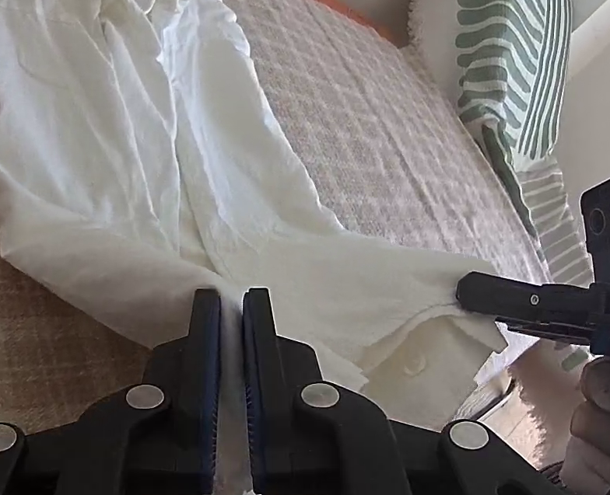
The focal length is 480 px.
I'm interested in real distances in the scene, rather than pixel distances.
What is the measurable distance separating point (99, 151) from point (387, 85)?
0.502m

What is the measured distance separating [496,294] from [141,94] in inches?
8.15

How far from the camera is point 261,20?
46.8 centimetres

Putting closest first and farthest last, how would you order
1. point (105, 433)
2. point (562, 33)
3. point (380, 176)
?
point (105, 433)
point (380, 176)
point (562, 33)

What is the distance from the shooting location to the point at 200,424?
76 millimetres

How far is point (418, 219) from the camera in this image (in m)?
0.466

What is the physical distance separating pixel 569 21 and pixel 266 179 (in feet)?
3.955

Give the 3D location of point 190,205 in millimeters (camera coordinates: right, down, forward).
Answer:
(-63, -23, 256)

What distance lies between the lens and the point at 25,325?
0.565ft

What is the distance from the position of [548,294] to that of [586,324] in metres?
0.024

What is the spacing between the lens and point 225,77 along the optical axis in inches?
12.70

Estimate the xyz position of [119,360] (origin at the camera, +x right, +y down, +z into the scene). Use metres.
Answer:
(-0.080, 0.052, 0.196)

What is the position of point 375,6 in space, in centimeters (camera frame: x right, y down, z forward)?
(15.6, -47.7, 86.7)

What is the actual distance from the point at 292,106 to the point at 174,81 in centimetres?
14.6

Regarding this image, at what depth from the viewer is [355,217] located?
1.269 ft

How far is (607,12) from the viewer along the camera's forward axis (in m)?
1.068

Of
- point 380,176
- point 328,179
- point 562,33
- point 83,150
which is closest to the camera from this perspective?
point 83,150

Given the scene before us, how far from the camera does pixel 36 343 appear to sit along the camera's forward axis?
6.78 inches

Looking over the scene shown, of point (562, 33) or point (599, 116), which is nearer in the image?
point (562, 33)

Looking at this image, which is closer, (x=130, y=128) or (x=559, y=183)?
(x=130, y=128)

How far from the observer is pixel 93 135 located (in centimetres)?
21.4

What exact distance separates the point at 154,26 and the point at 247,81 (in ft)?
0.260

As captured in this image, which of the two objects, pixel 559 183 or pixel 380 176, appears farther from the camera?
pixel 559 183
